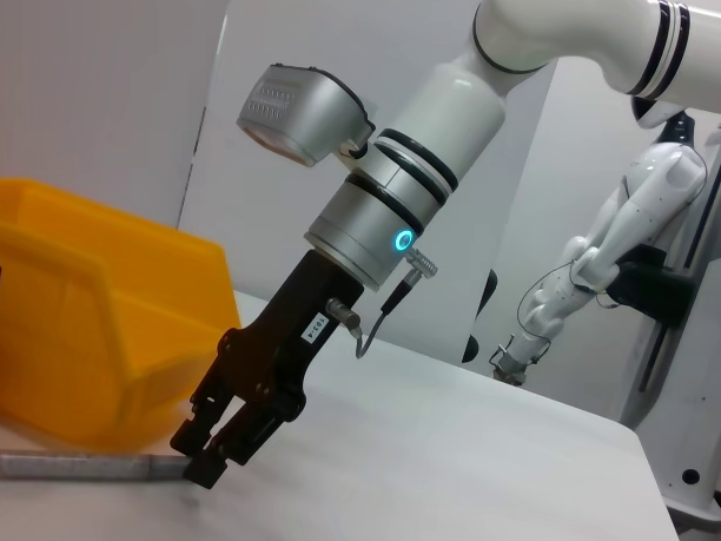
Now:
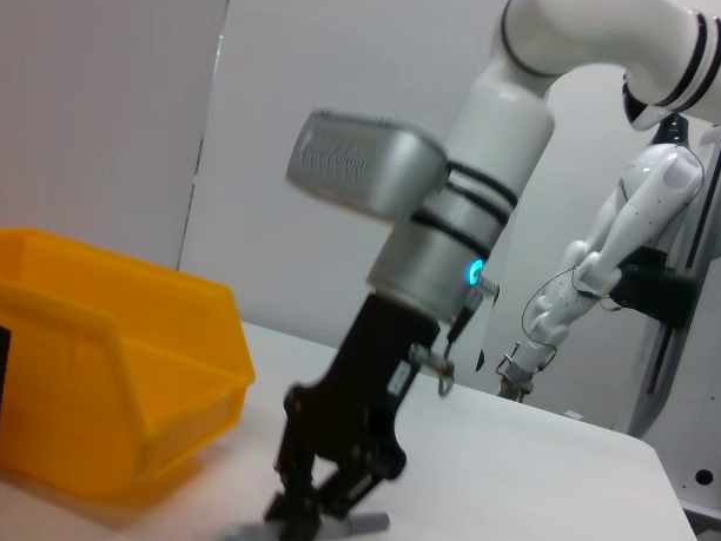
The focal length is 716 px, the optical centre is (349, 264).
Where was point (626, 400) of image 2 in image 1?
[617, 396]
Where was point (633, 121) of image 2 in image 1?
[639, 120]
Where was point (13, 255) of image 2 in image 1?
[11, 205]
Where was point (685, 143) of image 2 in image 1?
[690, 142]
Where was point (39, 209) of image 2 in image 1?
[39, 164]
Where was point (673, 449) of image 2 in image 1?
[661, 447]
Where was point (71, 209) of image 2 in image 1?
[70, 167]
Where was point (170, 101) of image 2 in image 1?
[174, 68]
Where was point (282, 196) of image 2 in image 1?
[281, 169]
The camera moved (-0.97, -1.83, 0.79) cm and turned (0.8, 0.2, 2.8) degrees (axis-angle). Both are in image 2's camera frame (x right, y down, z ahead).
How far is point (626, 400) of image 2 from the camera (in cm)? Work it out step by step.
In image 1: (617, 396)
Lens distortion: small
With the camera's turn undone = (617, 396) rotated by (-0.8, -0.2, -2.8) degrees = (621, 393)
Disparity in y = 393 - 400 = -7 px, too small to triangulate
Estimated depth: about 214.3 cm
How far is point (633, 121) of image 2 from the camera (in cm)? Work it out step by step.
In image 1: (639, 120)
Lens distortion: small
With the camera's turn undone = (639, 120) rotated by (-0.8, -0.2, -2.8) degrees = (628, 117)
Disparity in x = 628 - 633 = -5 px, too small to triangulate
Estimated depth: about 202.8 cm
